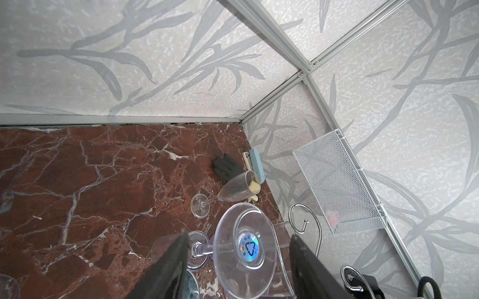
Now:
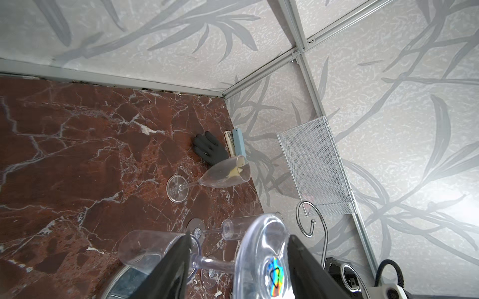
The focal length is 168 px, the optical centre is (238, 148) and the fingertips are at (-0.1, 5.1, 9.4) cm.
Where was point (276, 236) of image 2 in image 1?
[253, 220]
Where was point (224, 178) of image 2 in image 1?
[237, 192]
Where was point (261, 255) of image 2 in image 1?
[237, 231]
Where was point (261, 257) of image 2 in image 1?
[237, 232]
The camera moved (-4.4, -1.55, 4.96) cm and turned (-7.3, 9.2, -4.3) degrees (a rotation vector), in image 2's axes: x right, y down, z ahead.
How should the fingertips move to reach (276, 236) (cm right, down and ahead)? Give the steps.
Match in image 1: (253, 220)
Lens distortion: small
Corrected for the turn = (253, 220) rotated by (7.3, -9.2, 4.3) degrees = (221, 196)
Parallax in x = 221 - 276 = -55 px
Pixels from centre = 221 - 238 = -17 px
Depth = (focal length × move right - pixels from centre × move ahead) / parallax = (168 × (-4.4) - (-17) × 4.96) / (-55) = (-739.2 - (-84.32)) / (-55) = -654.88 / (-55) = 11.9 cm
Right of the camera ≈ 2.7 cm
Down from the camera ≈ 5.8 cm
From the fingertips = (right, down, depth) - fingertips = (2.7, 5.8, 11.9) - (-0.1, 5.1, 9.4) = (2.8, 0.7, 2.5) cm
Between the fingers? no
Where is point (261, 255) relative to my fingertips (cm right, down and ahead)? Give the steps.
Match in image 1: (237, 231)
Lens distortion: small
Corrected for the turn = (237, 231) rotated by (7.3, -9.2, 4.3) degrees = (205, 206)
Parallax in x = 205 - 261 = -56 px
Pixels from centre = 205 - 238 = -33 px
Depth = (focal length × move right - pixels from centre × move ahead) / parallax = (168 × (-4.4) - (-33) × 4.96) / (-56) = (-739.2 - (-163.68)) / (-56) = -575.52 / (-56) = 10.3 cm
Right of the camera ≈ 1.4 cm
Down from the camera ≈ 6.1 cm
From the fingertips = (right, down, depth) - fingertips = (1.4, 6.1, 10.3) - (-0.1, 5.1, 9.4) = (1.5, 1.0, 0.9) cm
Between the fingers? maybe
